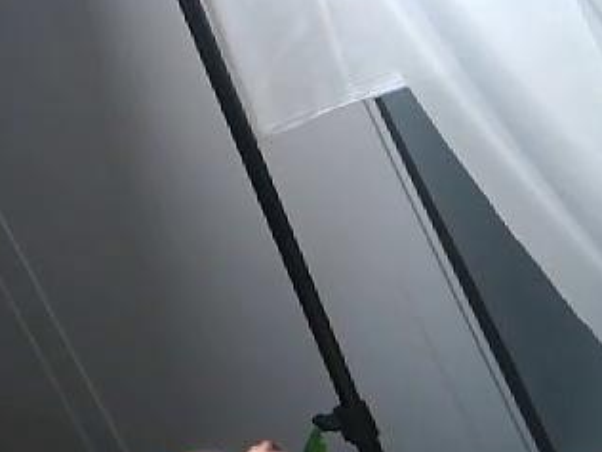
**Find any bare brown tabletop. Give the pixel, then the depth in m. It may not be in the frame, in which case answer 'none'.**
none

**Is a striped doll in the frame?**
No

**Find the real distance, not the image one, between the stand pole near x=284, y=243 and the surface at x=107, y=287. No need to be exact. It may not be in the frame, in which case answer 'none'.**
Roughly 0.6m

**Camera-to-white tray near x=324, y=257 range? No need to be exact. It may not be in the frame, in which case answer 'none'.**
none

